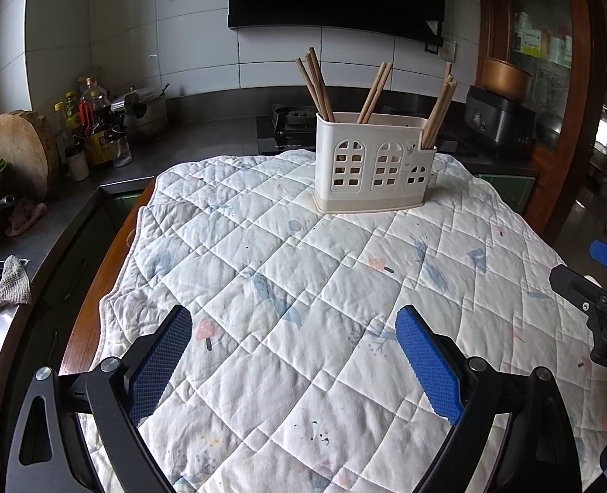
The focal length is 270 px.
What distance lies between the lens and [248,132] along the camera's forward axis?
0.805 metres

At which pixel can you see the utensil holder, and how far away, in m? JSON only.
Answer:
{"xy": [373, 165], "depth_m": 0.368}

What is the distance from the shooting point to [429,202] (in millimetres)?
452

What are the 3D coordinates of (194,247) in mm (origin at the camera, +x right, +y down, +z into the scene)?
(-149, 2, 349)

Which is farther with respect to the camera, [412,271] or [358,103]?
[358,103]

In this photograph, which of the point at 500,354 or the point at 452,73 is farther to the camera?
the point at 452,73

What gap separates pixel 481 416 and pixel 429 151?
0.404m

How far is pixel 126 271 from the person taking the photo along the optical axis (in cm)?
30.5

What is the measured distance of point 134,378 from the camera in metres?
0.062

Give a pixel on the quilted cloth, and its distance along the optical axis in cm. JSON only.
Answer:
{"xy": [272, 282], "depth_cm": 30.6}

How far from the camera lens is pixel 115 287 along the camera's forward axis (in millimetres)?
282

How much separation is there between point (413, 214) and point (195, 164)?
1.532 ft

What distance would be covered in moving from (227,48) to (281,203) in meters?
0.831

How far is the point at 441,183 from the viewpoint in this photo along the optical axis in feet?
1.680

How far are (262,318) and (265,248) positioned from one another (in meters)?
0.107

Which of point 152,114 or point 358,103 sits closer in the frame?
point 152,114

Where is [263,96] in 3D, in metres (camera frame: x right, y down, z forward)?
(-0.157, -0.600, 0.950)

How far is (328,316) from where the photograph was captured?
26.9cm

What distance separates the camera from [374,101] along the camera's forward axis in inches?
13.27
